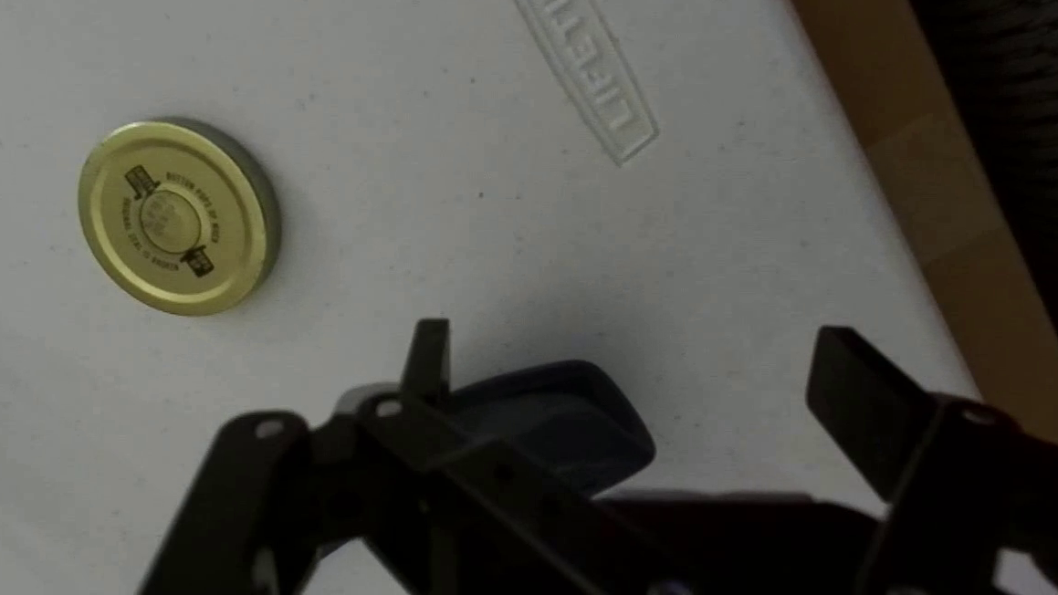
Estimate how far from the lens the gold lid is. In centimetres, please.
22.3 centimeters

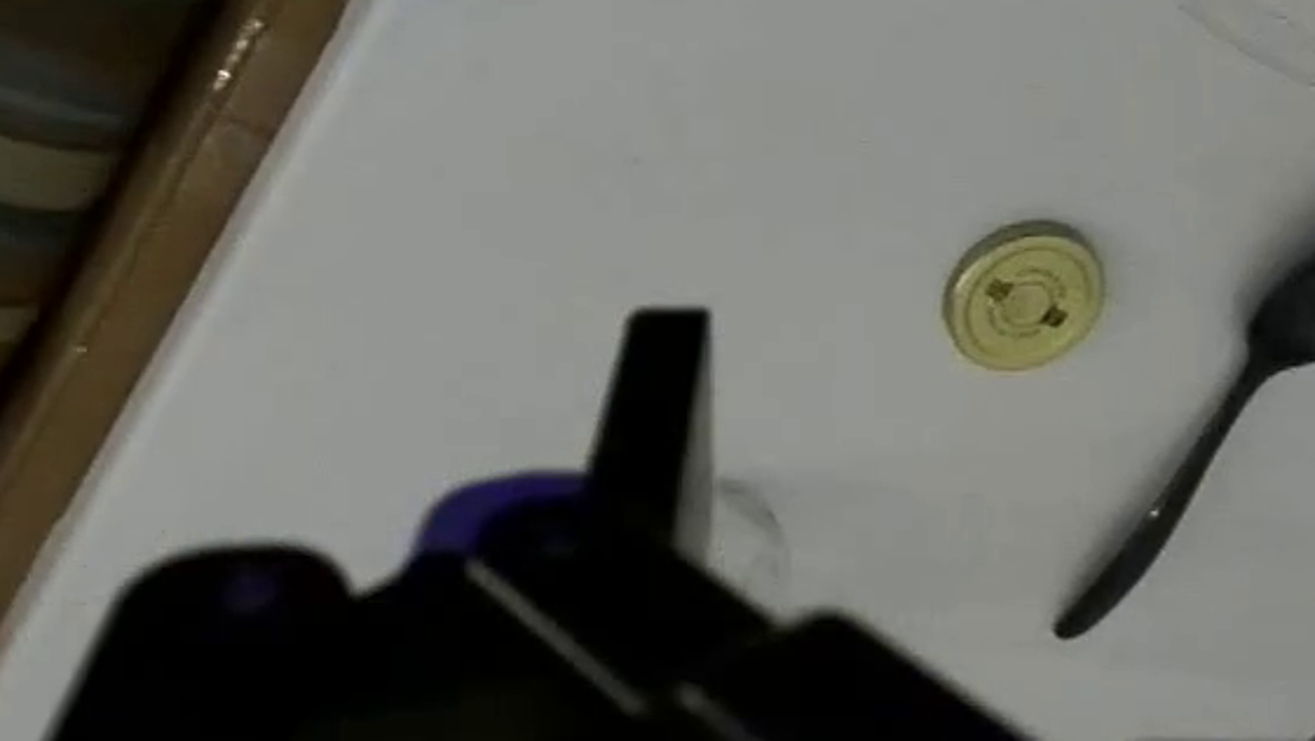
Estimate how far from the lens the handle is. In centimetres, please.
79.5 centimeters

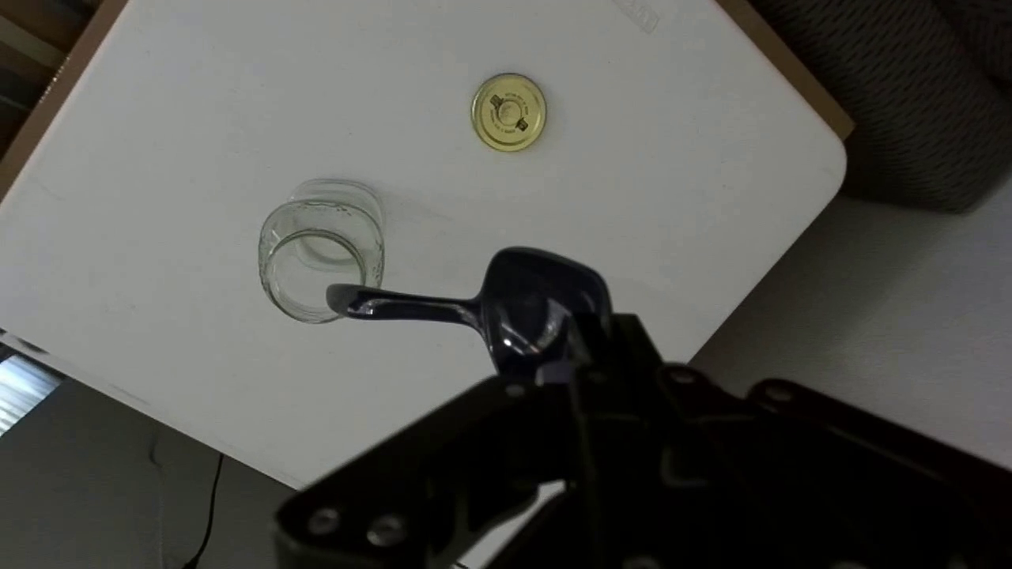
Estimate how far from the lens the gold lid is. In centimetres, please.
50.9 centimeters

